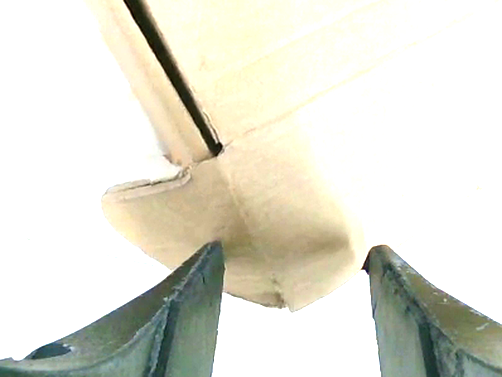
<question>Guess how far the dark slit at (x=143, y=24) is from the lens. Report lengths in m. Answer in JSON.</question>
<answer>{"result_m": 0.128}</answer>
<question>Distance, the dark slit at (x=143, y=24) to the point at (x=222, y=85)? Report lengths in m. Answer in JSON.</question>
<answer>{"result_m": 0.025}</answer>
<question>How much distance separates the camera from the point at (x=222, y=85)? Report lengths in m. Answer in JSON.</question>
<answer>{"result_m": 0.132}</answer>
